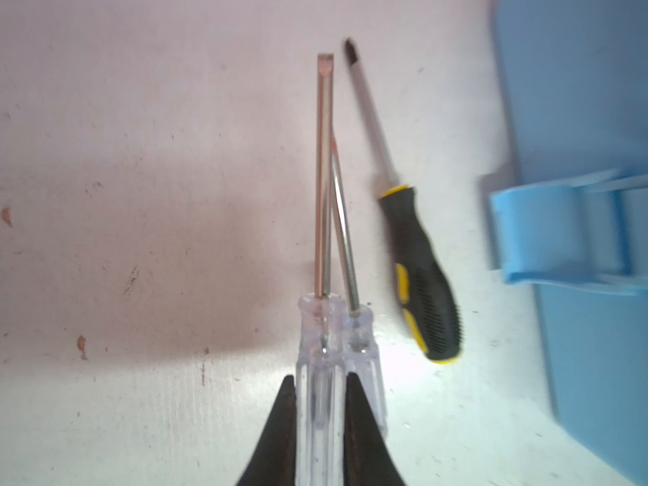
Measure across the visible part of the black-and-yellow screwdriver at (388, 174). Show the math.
Actual size ≈ 15.9 cm
Endpoints: (348, 38), (445, 362)
Apparent size = √((445 − 348)² + (362 − 38)²) = 338 px
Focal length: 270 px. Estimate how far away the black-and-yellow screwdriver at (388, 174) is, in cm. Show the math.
Distance = focal length × actual size / apparent size = 270 × 15.9 / 338 = 12.7 cm
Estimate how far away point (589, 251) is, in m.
0.116
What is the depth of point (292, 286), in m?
0.141
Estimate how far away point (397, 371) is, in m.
0.151
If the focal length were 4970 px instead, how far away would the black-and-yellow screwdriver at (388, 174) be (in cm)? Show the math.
Distance = focal length × actual size / apparent size = 4970 × 15.9 / 338 = 233.8 cm
